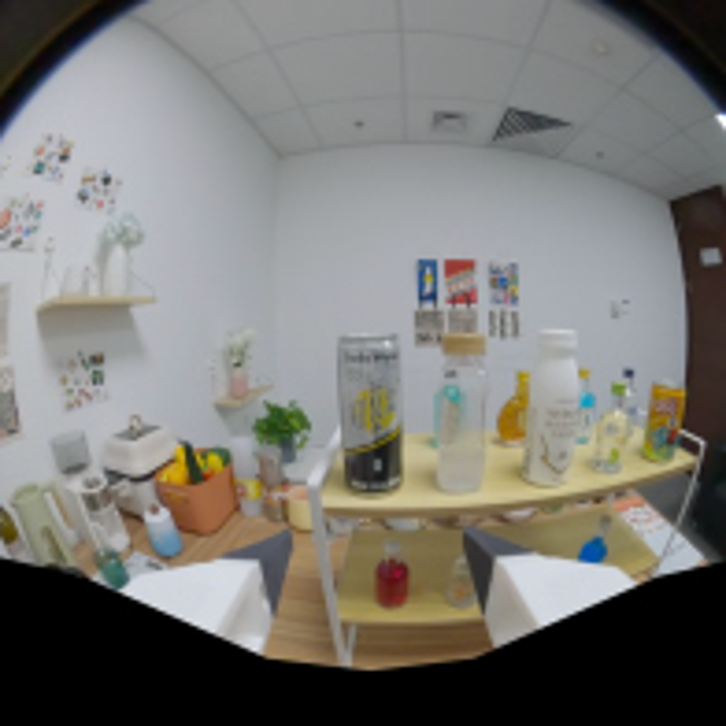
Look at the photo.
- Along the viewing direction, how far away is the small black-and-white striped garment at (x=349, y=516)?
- not in the image
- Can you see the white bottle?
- yes
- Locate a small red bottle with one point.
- (x=394, y=579)
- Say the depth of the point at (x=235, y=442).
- 74.6 centimetres
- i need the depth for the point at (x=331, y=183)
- 200.3 centimetres
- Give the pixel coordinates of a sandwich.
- not visible
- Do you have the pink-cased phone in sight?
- no
